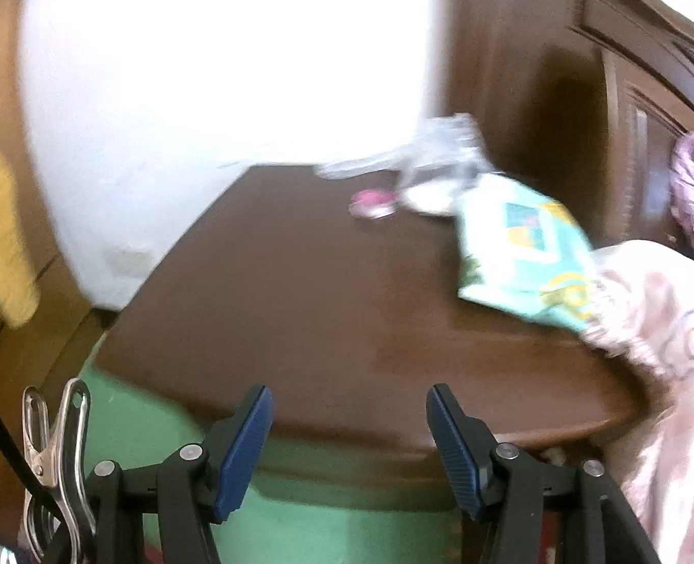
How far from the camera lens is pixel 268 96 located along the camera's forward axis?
40.5 centimetres

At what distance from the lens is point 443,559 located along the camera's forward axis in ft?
1.39

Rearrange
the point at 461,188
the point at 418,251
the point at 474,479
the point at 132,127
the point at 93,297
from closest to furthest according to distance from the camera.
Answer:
the point at 474,479
the point at 418,251
the point at 461,188
the point at 132,127
the point at 93,297

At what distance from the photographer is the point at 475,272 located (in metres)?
0.22

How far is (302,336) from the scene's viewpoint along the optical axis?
208mm

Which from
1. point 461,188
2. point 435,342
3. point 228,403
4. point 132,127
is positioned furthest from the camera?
point 132,127

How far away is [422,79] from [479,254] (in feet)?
0.99

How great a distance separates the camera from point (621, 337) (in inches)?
7.43

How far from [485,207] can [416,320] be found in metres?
0.15

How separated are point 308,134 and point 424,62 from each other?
0.674 ft

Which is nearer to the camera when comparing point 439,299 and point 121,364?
point 121,364

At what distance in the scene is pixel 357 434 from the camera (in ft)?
0.52

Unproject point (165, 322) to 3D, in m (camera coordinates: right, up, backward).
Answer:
(-0.139, -0.028, -0.211)

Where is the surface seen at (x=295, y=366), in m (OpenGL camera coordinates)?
(-0.032, -0.053, -0.190)

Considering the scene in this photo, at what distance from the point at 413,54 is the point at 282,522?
84.1 cm

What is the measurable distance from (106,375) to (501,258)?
323 millimetres

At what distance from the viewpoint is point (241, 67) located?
37.3cm

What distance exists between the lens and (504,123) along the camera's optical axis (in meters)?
0.37

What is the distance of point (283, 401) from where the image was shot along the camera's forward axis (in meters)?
0.17

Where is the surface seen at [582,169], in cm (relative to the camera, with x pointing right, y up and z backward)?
(29.6, 15.1, -29.7)

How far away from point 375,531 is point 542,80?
834 millimetres

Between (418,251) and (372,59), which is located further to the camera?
(372,59)

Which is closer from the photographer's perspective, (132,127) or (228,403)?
(228,403)
